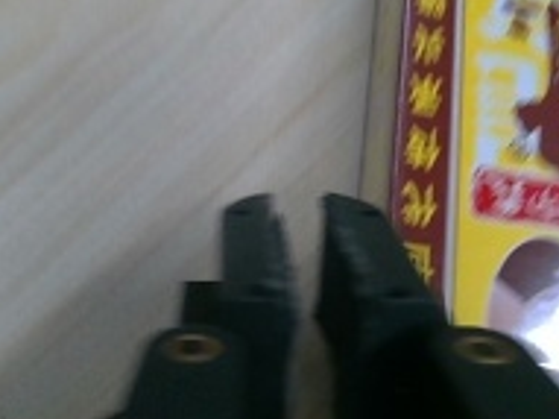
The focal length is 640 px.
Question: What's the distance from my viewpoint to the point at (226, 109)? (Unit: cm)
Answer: 14.2 centimetres, roughly.

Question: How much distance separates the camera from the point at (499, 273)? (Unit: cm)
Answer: Its depth is about 11.3 centimetres.

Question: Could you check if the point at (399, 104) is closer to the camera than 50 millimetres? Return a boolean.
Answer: False

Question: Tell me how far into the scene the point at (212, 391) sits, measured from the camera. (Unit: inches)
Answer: 2.5 inches from the camera.

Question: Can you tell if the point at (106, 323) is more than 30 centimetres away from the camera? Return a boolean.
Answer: False

